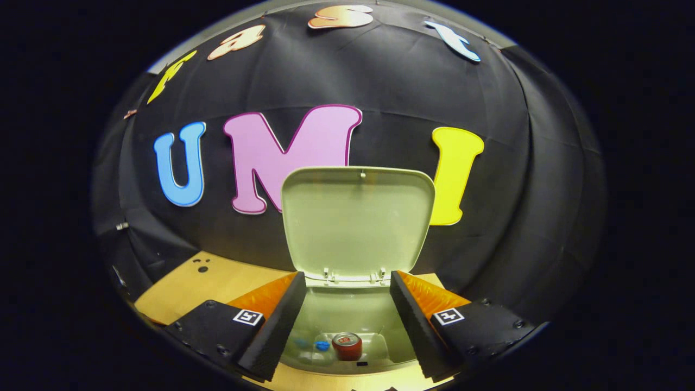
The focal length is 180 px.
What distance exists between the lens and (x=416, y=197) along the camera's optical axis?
200mm

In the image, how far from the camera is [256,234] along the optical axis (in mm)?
488

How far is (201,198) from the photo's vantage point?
16.61 inches

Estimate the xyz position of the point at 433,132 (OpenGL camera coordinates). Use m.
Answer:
(0.198, 0.180, -0.336)

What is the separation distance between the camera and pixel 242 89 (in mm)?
299

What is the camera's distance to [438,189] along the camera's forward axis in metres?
0.393

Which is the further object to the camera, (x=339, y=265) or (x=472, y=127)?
(x=472, y=127)

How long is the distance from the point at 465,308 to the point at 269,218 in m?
0.483

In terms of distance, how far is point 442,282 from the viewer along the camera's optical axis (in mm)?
542

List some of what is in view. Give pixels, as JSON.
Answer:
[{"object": "red pop can", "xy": [347, 346]}, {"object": "pale green bin", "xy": [347, 317]}]

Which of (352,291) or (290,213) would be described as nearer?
(290,213)

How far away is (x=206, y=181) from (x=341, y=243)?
1.550ft

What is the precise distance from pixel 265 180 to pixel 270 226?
0.161 metres

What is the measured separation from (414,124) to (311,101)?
23.7 centimetres

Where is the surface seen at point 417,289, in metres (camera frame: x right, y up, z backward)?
(0.053, -0.074, -0.107)

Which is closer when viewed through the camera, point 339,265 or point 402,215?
point 402,215

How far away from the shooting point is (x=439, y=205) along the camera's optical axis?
0.411 m

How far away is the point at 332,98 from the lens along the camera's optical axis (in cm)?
32.2
